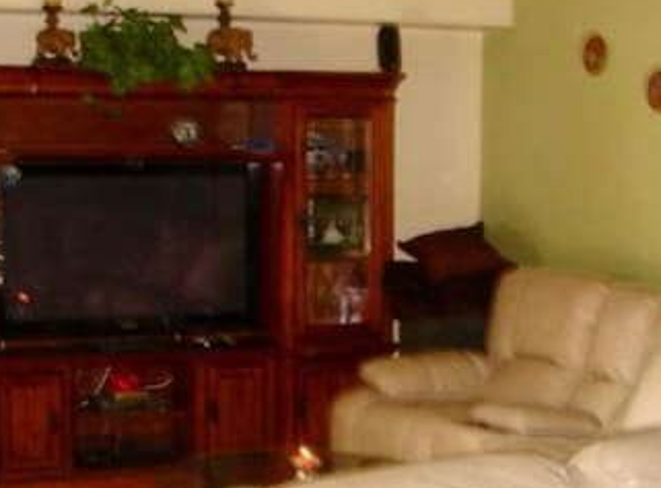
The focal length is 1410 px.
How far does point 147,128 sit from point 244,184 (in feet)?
1.73

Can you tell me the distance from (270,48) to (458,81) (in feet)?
3.38

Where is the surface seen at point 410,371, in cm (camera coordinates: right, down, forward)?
(34, 54, 600)

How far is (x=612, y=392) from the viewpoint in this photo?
17.7ft

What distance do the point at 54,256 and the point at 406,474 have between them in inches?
154

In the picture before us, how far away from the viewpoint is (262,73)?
6.32m

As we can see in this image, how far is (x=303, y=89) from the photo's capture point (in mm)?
6382

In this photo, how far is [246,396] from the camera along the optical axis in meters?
6.36

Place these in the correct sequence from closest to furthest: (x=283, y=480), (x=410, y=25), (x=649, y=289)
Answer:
1. (x=283, y=480)
2. (x=649, y=289)
3. (x=410, y=25)

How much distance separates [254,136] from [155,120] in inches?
18.7

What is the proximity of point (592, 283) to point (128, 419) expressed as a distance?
213 centimetres

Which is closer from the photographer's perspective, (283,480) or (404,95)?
(283,480)

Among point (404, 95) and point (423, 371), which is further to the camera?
point (404, 95)

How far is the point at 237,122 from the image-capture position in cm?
673

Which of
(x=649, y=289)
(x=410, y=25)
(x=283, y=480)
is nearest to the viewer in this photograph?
(x=283, y=480)

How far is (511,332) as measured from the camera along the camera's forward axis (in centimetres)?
604

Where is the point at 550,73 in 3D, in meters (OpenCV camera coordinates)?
(1.03, -0.80, 6.74)

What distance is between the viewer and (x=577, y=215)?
6556 millimetres

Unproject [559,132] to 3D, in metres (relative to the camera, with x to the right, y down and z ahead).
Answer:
(1.06, -0.52, 6.67)

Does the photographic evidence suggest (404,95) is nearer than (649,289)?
No

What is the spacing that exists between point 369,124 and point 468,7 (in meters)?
0.83

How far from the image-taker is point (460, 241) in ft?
21.7

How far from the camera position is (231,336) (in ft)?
21.0
